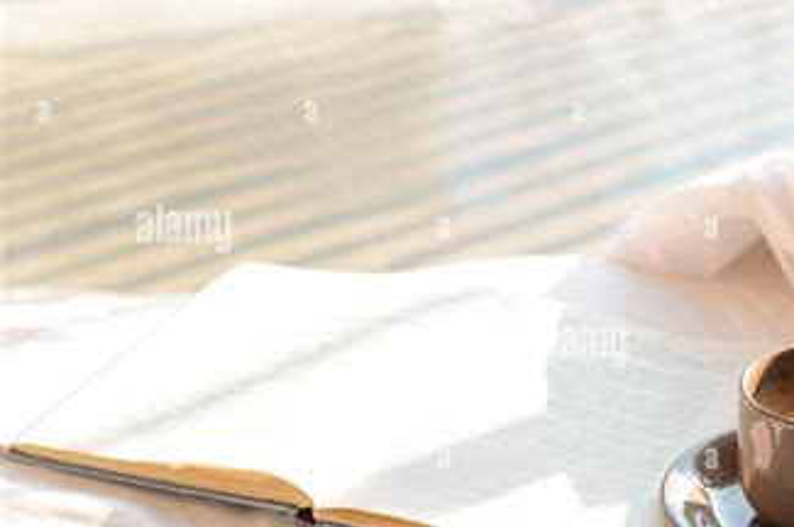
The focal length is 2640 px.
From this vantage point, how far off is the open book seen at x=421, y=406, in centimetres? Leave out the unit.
119.9
